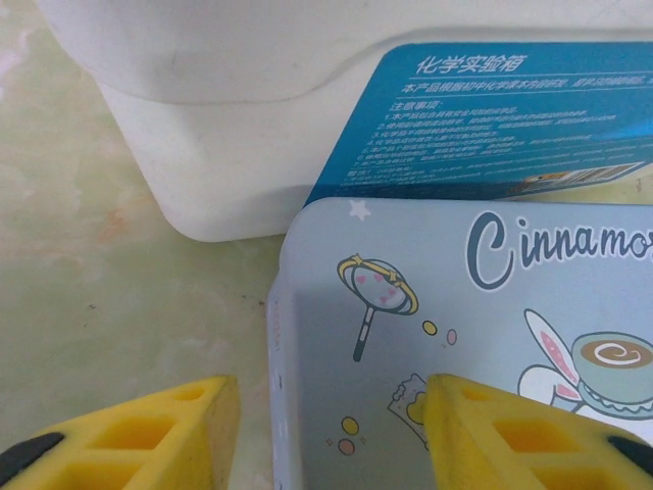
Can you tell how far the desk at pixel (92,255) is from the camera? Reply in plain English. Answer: Depth: 15.6 cm.
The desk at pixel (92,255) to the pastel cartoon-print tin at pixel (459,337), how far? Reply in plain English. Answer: About 13.8 cm.
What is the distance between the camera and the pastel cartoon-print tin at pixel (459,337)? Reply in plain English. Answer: About 10.1 cm.
